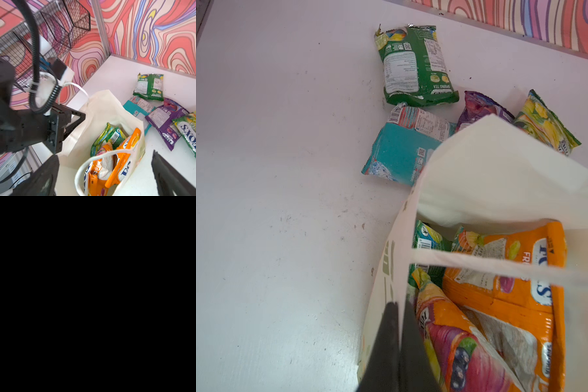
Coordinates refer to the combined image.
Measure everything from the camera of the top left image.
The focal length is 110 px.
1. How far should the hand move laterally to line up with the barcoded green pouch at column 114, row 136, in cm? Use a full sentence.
The side offset from the fingertips to the barcoded green pouch at column 114, row 136 works out to 3 centimeters to the right.
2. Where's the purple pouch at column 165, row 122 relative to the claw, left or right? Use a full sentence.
With the gripper as reference, the purple pouch at column 165, row 122 sits to the right.
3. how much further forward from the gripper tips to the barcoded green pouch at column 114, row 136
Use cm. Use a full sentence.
The gripper's remaining advance to be level with the barcoded green pouch at column 114, row 136 is 20 centimeters.
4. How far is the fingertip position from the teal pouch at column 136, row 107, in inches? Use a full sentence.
Distance from the claw tips to the teal pouch at column 136, row 107 is estimated at 16 inches.
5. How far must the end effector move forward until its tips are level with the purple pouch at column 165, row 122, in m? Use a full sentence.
Depth-wise, along the approach, the purple pouch at column 165, row 122 lies in front of the fingers by 0.27 meters.
